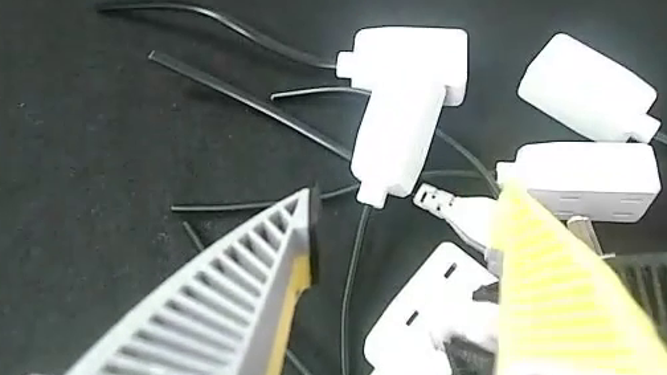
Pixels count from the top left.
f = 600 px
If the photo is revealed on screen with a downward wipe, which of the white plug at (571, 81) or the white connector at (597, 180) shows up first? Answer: The white plug.
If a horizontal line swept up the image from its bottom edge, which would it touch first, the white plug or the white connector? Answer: The white connector.
